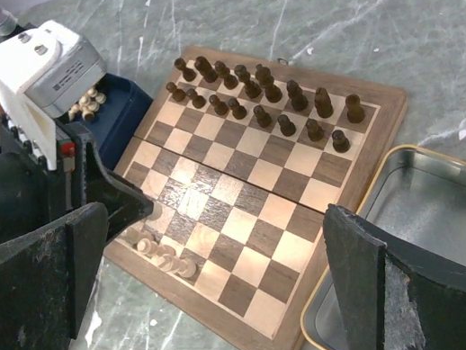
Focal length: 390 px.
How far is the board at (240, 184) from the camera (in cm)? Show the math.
True size ≈ 28.6 cm
Edges: (184, 311), (293, 67)
Size in pixels = √((293 − 184)² + (311 − 67)²) = 267 px
Distance = focal length × true size / size in pixels = 390 × 28.6 / 267 = 41.8 cm
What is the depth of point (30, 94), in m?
0.189
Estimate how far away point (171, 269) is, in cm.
37.1
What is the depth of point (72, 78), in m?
0.200
